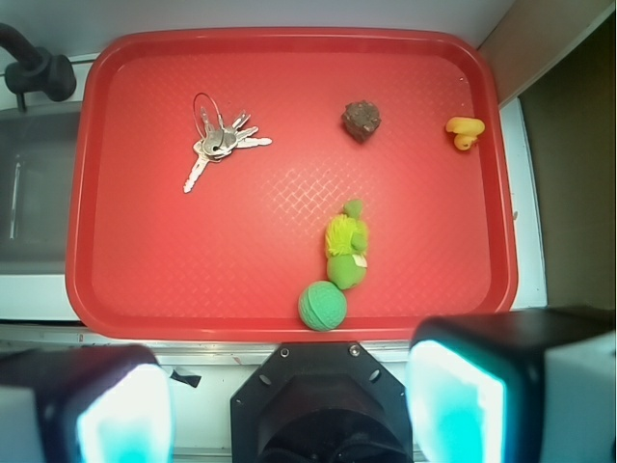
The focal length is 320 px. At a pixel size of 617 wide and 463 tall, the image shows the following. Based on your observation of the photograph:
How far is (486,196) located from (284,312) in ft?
0.719

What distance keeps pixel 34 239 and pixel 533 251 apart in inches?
19.25

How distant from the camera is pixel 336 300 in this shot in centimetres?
25.2

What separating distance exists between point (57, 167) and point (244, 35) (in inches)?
8.90

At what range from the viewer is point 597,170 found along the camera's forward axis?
0.234 metres

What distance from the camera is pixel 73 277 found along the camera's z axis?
271 millimetres

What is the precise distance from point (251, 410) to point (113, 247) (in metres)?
0.190

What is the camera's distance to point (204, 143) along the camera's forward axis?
11.65 inches

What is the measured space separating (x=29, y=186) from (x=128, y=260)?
0.133m

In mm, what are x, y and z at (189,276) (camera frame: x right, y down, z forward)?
(-94, 36, 287)

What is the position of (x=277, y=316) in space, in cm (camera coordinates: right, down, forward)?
(-1.4, 7.2, 28.3)

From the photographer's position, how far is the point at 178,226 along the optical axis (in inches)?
11.52

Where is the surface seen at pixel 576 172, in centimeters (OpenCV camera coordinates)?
(24.8, -5.6, 25.5)

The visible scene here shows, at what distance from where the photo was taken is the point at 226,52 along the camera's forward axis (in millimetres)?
313

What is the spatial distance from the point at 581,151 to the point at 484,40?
0.151 metres

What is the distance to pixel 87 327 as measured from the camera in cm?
28.5

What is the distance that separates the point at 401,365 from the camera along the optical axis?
277mm

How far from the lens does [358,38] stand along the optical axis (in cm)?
30.6
